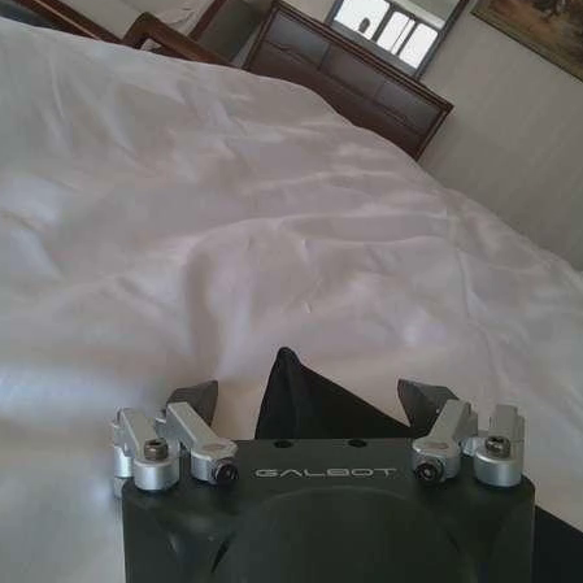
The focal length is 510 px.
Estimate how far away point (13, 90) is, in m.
0.275
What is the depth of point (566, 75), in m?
3.049
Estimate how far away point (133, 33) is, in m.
1.525
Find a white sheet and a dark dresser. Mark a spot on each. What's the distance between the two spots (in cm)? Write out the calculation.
White sheet: at (105, 226), depth ≈ 26.0 cm
Dark dresser: at (296, 49), depth ≈ 285.6 cm
Difference across the image ≈ 126.4 cm
Depth difference = 285.6 − 26.0 = 259.6 cm
Distance = √(difference across the image² + depth difference²) = √(126.4² + 259.6²) = 288.7 cm
